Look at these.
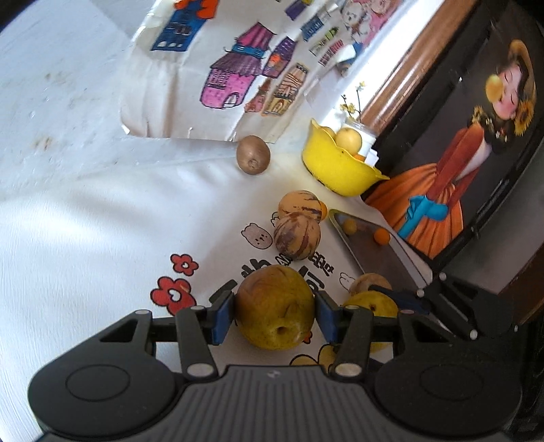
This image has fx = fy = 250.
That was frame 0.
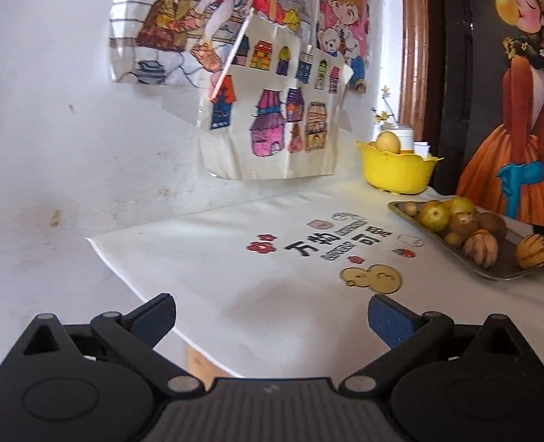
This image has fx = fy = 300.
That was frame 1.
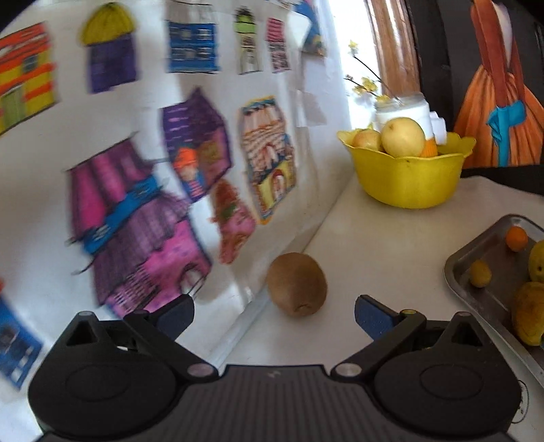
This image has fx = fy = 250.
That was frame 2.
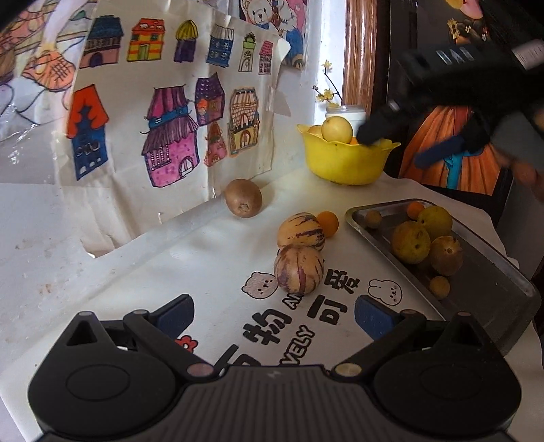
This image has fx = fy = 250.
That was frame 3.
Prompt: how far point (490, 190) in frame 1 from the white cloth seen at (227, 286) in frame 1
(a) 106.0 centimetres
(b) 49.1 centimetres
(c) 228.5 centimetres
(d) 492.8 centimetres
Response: a

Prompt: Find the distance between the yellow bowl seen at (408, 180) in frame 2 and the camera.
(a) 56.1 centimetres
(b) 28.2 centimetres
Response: b

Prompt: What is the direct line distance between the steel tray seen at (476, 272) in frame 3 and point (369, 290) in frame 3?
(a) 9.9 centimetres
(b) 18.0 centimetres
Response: b

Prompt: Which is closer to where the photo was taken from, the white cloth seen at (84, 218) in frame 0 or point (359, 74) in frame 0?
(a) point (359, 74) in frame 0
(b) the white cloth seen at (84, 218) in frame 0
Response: b

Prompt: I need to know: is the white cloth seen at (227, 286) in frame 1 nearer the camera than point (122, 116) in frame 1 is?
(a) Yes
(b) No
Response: a

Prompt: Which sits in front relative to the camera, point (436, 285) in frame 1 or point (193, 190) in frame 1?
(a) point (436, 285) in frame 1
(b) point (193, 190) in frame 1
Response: a

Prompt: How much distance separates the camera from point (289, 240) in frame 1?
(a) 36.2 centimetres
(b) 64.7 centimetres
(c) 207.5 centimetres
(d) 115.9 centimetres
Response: a

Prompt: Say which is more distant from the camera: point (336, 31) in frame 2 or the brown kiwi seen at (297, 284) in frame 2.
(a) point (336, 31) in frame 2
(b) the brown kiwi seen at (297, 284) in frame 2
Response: a

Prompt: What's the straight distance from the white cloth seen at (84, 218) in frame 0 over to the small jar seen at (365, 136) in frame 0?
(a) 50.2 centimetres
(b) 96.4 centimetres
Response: a

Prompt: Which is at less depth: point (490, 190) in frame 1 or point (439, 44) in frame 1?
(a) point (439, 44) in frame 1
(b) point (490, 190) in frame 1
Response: a

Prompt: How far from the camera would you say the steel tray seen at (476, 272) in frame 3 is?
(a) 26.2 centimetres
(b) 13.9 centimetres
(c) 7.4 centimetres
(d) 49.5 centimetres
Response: a

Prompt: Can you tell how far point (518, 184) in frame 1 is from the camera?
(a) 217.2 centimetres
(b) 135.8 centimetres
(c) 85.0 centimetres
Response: c

